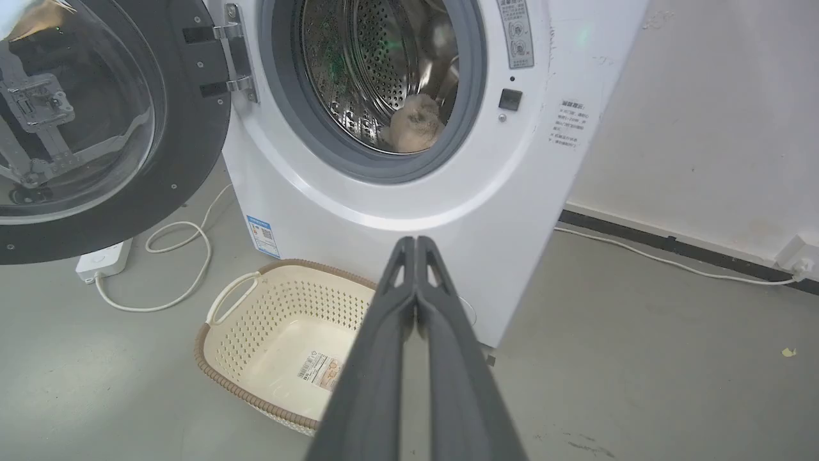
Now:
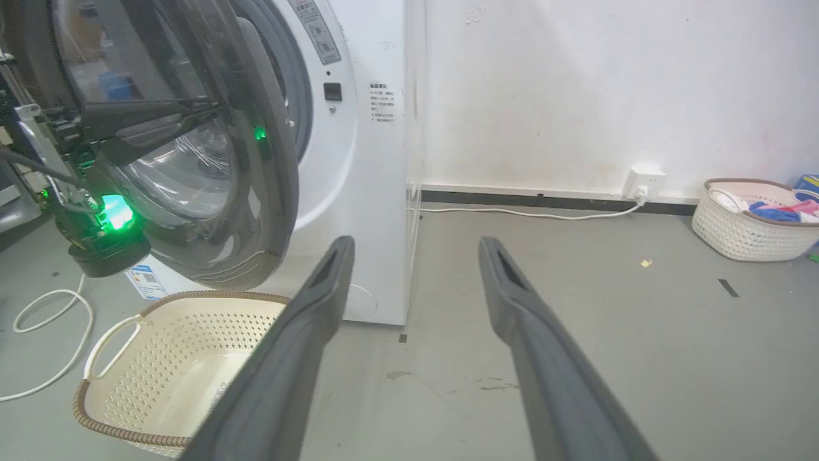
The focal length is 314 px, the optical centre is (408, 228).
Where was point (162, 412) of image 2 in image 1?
[258, 363]
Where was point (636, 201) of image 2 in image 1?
[792, 274]
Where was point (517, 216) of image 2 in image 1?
[637, 255]
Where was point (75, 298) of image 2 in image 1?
[198, 232]
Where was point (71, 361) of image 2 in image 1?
[189, 291]
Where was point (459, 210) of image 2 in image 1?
[570, 233]
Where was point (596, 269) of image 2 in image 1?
[725, 344]
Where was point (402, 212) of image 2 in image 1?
[543, 241]
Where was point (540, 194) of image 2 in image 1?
[671, 237]
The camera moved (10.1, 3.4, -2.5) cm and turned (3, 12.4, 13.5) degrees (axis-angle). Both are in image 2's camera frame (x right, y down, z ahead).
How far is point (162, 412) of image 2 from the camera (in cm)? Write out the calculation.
Match in image 1: (258, 363)
Lens distortion: too large to triangulate
Estimated depth ≈ 52.8 cm
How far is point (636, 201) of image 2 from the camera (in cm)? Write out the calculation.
Match in image 1: (792, 274)
Lens distortion: too large to triangulate
Estimated depth ≈ 98.3 cm
